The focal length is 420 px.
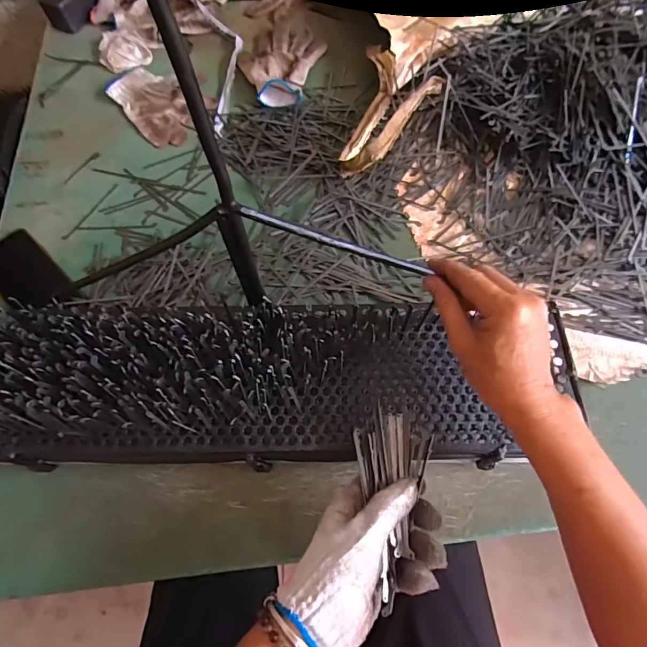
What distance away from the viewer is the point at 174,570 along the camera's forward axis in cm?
40.9

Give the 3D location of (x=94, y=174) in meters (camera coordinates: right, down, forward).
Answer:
(-0.340, -0.221, 0.625)

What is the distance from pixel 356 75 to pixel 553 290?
463mm

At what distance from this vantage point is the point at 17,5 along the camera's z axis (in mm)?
920

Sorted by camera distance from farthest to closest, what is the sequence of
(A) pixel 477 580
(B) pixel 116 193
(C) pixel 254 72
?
(C) pixel 254 72
(B) pixel 116 193
(A) pixel 477 580

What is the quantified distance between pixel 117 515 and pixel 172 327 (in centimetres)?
21.9

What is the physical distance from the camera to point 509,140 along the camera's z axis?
588 mm

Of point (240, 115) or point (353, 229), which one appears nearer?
point (353, 229)

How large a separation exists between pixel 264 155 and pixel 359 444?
0.455 metres

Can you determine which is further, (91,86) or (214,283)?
(91,86)

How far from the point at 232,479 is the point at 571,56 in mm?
704

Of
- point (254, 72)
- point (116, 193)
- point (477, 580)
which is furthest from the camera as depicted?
point (254, 72)

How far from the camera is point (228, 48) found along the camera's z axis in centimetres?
72.7

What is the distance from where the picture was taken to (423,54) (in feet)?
2.098

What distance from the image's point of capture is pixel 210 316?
379mm

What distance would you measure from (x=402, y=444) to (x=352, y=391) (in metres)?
0.067

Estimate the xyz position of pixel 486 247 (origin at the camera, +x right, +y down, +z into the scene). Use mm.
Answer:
(210, -98, 545)

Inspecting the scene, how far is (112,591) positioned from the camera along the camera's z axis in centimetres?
94.0

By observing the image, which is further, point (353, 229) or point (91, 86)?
point (91, 86)

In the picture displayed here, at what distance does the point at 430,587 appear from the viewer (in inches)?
11.52

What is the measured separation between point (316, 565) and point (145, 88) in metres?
0.738

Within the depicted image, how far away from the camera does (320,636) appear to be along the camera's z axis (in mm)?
269

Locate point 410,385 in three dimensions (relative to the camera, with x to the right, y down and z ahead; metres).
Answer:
(0.081, 0.058, 0.393)
